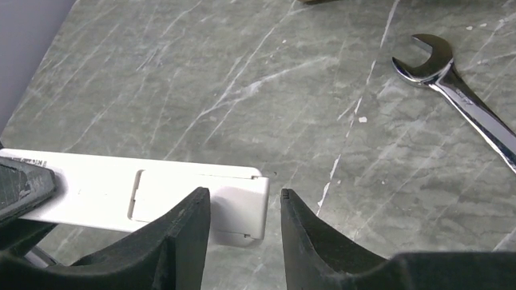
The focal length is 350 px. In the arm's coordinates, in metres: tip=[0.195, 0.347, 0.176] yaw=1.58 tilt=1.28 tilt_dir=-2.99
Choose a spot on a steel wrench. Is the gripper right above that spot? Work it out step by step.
Steel wrench: pixel (435, 75)
Going straight down, the gripper lands at: (244, 195)
Gap right in the picture: about 0.099 m
Gap up in the picture: about 0.132 m
Picture right, in the arm's axes = (cos(yaw), sin(yaw)) = (cos(1.58), sin(1.58)) = (-0.009, 1.000)
Picture up, in the arm's axes = (-sin(yaw), cos(yaw)) = (-1.000, -0.009)
Move = gap right * picture right + gap up * picture up = 0.099 * (-0.009, 1.000) + 0.132 * (-1.000, -0.009) = (-0.133, 0.098) m
Target = tip + move = (0.195, 0.347) + (-0.133, 0.098) = (0.062, 0.445) m
Distance to move = sqrt((-0.133)^2 + 0.098^2) = 0.165 m
Lined up (within 0.02 m)? 0.165 >= 0.02, so no
